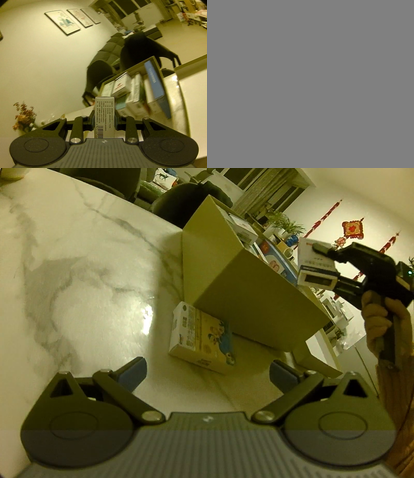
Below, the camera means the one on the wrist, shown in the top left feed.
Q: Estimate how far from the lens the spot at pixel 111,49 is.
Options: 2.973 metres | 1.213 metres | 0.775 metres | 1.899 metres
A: 1.899 metres
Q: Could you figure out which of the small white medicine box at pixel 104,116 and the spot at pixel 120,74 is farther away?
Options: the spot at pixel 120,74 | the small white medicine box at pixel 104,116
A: the spot at pixel 120,74
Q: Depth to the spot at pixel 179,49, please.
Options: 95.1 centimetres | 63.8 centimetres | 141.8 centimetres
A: 141.8 centimetres
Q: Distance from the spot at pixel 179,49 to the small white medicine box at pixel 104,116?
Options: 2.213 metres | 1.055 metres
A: 2.213 metres
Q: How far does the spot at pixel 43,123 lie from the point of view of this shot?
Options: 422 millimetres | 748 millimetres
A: 748 millimetres
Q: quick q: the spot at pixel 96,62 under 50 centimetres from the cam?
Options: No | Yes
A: No
